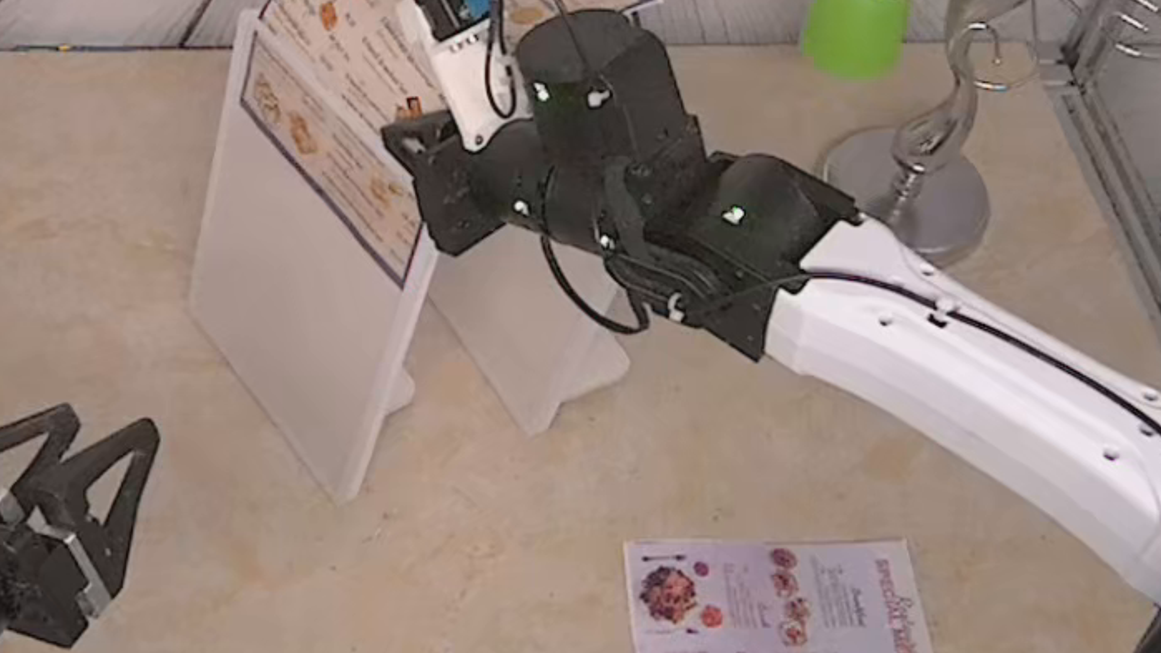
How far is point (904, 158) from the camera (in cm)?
106.3
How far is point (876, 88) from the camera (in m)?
1.016
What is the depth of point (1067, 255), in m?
1.086
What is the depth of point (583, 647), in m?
0.871
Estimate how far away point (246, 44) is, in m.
0.877
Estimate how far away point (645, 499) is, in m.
0.942
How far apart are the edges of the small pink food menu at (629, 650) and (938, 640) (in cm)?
21.4
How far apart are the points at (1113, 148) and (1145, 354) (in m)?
0.268
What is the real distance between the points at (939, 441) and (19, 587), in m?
0.390
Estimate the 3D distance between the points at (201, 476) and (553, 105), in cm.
52.0
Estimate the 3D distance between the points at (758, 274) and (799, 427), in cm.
50.0
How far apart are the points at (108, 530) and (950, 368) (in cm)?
37.2
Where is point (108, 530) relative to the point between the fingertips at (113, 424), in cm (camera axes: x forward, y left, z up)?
-4.7, -0.9, -3.8
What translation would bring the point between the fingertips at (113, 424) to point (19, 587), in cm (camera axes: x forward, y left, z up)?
-9.2, 1.7, -4.8
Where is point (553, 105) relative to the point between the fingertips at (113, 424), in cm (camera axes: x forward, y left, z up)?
-4.5, -21.3, 15.6
